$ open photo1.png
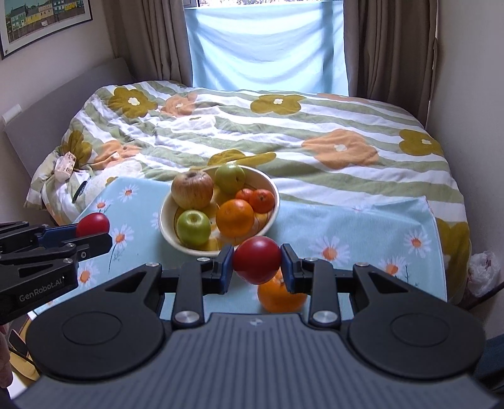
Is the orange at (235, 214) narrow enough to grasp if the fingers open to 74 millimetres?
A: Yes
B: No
A
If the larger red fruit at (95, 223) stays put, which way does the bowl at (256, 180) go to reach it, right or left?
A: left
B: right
A
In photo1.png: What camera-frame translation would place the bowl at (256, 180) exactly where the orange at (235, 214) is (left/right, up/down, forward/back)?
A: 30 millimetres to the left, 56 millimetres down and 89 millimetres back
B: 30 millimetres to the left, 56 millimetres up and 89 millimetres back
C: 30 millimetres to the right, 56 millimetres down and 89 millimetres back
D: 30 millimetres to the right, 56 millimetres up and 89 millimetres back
A
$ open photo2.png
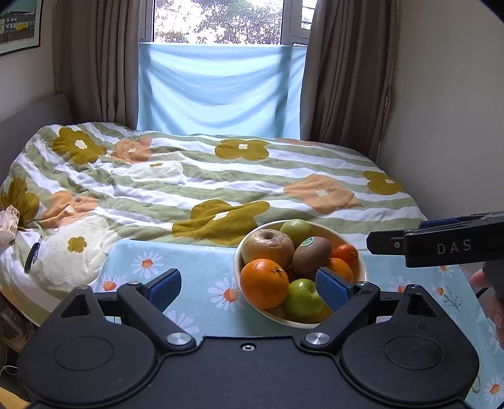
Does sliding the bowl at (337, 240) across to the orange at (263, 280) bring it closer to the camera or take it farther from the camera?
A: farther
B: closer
B
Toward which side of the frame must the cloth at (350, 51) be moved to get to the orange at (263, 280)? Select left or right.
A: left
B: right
A
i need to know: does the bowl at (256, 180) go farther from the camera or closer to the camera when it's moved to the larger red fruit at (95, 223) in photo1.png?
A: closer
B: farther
A
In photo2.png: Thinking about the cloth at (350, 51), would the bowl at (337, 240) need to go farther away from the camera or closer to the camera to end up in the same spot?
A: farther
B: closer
A
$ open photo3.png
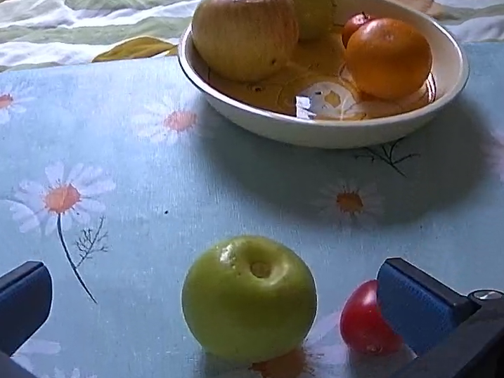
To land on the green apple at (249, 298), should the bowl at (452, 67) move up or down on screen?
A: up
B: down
B
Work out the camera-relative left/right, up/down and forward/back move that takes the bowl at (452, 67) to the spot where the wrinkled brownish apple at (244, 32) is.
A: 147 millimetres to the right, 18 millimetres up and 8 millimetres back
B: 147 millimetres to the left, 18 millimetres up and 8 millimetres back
B
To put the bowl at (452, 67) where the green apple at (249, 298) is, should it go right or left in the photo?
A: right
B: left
B
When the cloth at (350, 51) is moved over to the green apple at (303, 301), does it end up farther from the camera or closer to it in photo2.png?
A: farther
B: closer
B
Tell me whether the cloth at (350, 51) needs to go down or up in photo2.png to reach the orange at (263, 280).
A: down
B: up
A
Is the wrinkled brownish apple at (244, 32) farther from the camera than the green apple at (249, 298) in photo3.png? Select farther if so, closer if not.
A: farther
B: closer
A
